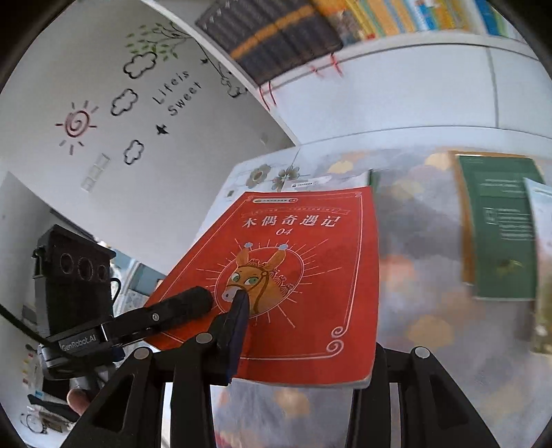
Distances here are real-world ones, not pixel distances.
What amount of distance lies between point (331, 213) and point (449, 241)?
0.16m

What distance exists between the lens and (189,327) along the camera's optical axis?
119 mm

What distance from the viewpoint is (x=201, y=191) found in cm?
145.4

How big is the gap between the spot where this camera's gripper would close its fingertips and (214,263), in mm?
67

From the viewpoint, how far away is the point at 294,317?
10.6 centimetres

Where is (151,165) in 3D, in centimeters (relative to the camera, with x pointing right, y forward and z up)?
(-84.0, 116.5, 51.8)

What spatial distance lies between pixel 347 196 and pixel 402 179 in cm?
14.9

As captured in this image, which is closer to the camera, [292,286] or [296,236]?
[292,286]

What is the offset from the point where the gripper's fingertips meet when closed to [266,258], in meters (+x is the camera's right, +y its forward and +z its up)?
(-0.009, 0.027, 0.025)

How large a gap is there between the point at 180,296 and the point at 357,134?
44.9cm

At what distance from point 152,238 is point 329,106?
1306 millimetres

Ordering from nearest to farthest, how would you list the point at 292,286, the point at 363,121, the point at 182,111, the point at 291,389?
1. the point at 292,286
2. the point at 291,389
3. the point at 363,121
4. the point at 182,111

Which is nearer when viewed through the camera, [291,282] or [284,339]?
[284,339]

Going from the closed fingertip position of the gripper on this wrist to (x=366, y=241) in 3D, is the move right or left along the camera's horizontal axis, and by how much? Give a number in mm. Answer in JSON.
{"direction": "right", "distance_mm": 60}

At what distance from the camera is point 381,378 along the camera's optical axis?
0.05m

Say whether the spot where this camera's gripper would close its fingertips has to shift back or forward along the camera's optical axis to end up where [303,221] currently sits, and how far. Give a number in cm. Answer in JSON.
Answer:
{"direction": "forward", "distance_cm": 5.6}

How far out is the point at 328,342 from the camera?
85 mm

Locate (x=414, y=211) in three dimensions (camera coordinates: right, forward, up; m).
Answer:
(0.183, 0.242, 0.043)

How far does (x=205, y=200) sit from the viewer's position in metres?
1.49

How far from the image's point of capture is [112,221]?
1031 millimetres

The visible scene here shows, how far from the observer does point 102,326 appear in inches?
3.17

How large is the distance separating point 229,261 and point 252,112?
2.00m

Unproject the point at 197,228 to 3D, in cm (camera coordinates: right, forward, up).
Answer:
(-58.0, 146.8, 10.7)

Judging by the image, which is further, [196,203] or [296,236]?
[196,203]

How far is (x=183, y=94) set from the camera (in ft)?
4.02

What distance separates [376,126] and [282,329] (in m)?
0.43

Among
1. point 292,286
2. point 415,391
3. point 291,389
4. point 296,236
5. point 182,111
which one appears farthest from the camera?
point 182,111
